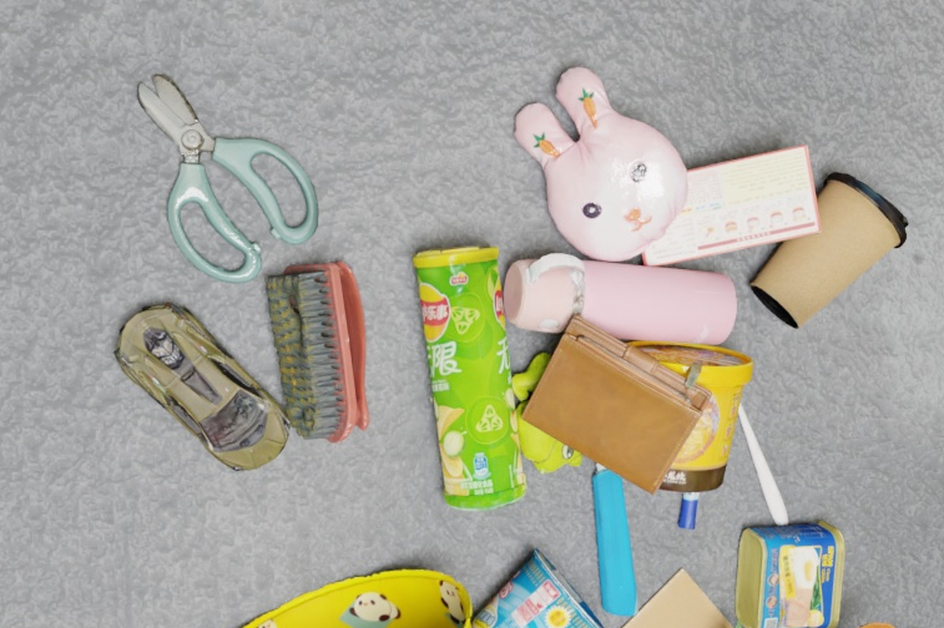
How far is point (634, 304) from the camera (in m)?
0.944
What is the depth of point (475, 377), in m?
0.920
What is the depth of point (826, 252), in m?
0.994
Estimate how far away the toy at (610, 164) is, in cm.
96.5
